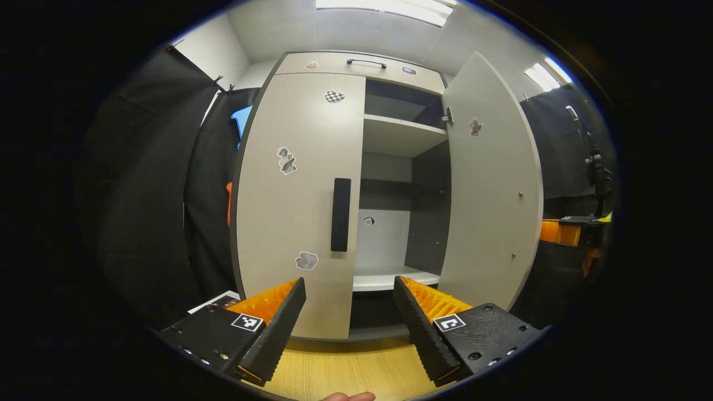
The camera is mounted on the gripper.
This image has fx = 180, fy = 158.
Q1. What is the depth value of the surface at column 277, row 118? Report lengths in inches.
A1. 12.2 in.

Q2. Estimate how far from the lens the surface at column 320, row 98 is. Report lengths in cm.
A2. 32.7 cm.

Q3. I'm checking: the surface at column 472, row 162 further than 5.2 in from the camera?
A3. Yes.

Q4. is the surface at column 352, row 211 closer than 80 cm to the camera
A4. Yes.

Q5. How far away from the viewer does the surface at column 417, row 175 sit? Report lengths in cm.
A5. 61.1 cm.

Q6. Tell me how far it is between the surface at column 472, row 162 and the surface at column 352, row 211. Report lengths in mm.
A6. 275 mm.

